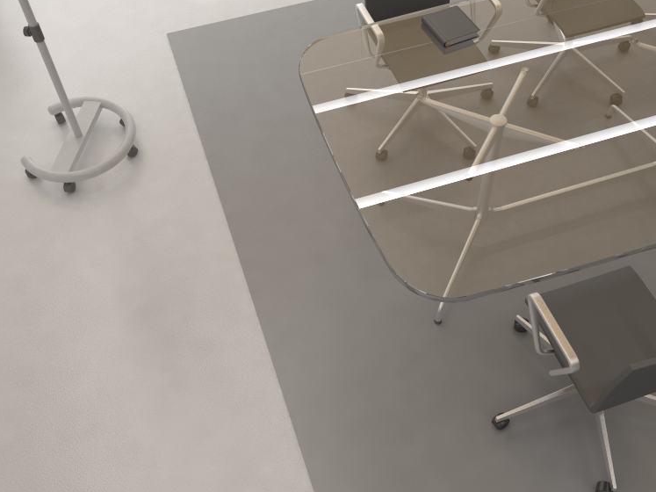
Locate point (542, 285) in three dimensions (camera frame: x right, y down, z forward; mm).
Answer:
(882, 161, 3187)

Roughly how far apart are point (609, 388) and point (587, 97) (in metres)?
1.13

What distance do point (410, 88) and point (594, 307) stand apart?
1025 millimetres

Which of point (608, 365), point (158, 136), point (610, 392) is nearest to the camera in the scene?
point (610, 392)

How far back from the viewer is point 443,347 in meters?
3.03

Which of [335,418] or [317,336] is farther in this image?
[317,336]

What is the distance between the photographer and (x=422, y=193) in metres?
2.57

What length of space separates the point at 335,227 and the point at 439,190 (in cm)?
92

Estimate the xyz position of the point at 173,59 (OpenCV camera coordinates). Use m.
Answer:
(-0.82, -0.99, 4.16)

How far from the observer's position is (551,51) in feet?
9.75

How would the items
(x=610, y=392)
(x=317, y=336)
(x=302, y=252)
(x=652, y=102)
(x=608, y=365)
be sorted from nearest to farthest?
(x=610, y=392)
(x=608, y=365)
(x=652, y=102)
(x=317, y=336)
(x=302, y=252)

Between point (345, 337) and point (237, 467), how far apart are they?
25.5 inches

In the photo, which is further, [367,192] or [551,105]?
[551,105]

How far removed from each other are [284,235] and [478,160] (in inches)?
41.8

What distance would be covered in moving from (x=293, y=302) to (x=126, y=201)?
0.96 m

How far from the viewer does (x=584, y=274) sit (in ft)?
10.5

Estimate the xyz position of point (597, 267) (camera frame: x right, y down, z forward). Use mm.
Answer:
(1126, 90, 3228)

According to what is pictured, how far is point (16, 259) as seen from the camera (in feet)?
11.1

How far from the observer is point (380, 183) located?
2603 millimetres

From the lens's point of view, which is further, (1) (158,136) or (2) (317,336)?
(1) (158,136)

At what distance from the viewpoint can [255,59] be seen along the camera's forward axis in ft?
13.5

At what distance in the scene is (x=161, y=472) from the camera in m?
2.79

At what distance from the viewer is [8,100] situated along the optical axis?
4008mm
